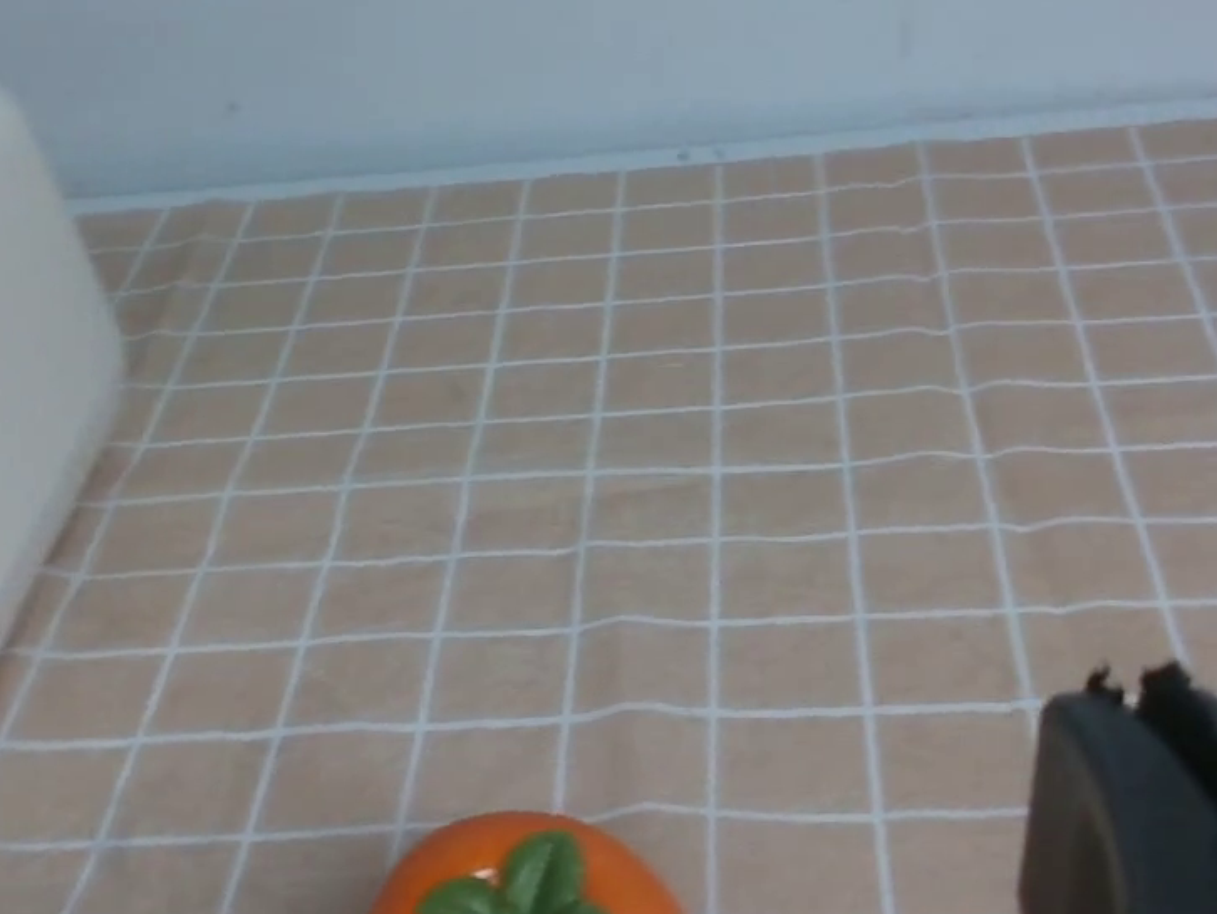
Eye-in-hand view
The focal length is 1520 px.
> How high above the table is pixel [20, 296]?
4.1 in.
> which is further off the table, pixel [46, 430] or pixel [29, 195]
Pixel [29, 195].
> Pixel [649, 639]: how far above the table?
0.0 in.
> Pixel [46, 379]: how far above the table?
2.8 in.
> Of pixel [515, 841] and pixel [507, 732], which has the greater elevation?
Pixel [515, 841].
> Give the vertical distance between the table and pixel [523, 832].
2.2 in.
